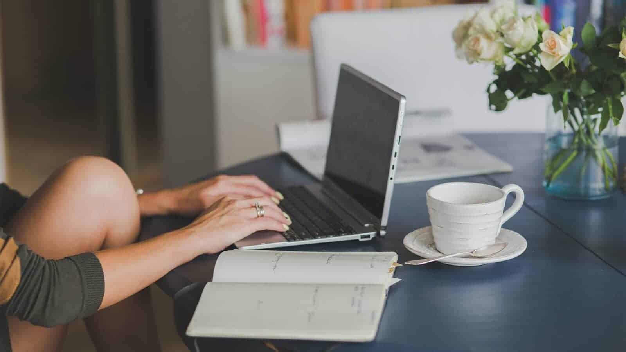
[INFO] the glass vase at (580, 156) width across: 0.3ft
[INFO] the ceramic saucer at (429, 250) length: 0.5ft
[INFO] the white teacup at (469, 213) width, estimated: 0.4ft
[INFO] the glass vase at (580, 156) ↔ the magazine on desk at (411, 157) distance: 1.0ft
